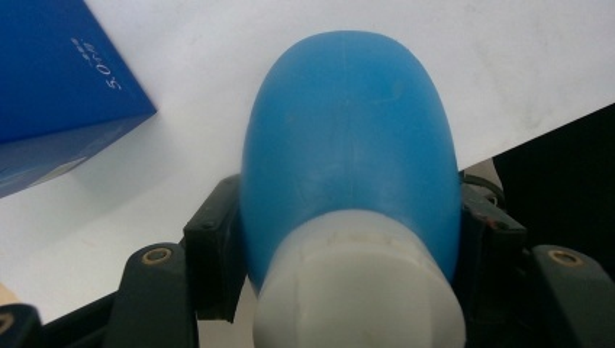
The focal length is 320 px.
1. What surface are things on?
They are on a plain white surface.
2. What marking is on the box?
It has small, light-coloured printed text that includes "5.0".
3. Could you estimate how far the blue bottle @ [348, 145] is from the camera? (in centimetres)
8.3 cm
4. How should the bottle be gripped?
Gently, by its sides
